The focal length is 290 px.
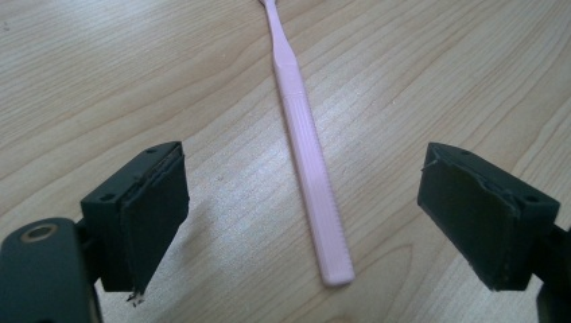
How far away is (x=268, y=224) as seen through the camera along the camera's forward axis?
12.3 centimetres

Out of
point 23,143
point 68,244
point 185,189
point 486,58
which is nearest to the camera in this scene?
point 68,244

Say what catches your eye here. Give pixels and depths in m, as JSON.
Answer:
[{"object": "handle", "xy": [310, 176], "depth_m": 0.132}]

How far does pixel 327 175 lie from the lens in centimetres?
13.5

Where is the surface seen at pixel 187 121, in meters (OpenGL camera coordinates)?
(-0.046, 0.019, -0.139)

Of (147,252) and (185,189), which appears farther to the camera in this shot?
(185,189)

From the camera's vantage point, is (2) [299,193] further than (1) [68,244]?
Yes

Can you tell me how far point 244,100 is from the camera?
14.7 cm

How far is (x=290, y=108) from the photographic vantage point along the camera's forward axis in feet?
0.48

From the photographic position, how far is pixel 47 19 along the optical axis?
0.15 meters

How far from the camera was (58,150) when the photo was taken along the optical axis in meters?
0.13

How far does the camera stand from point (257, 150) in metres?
0.14

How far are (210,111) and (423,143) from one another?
0.11 meters

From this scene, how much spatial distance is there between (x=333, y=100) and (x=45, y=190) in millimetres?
135

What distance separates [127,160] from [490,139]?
0.18 meters

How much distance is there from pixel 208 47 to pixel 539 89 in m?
0.19

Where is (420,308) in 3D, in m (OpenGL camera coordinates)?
(0.054, -0.059, -0.115)

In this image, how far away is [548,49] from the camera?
184mm
